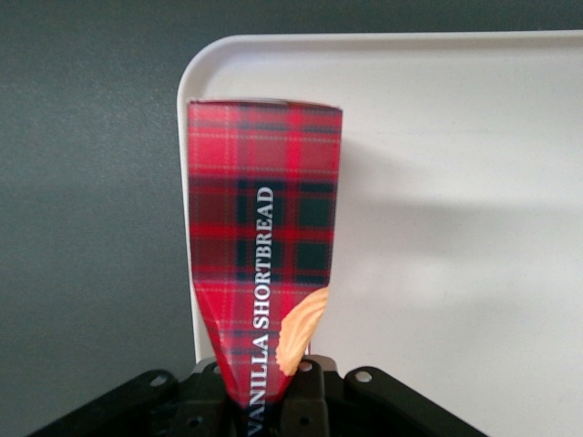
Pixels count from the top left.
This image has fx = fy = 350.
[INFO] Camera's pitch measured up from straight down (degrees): 8°
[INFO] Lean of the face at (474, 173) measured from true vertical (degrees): 90°
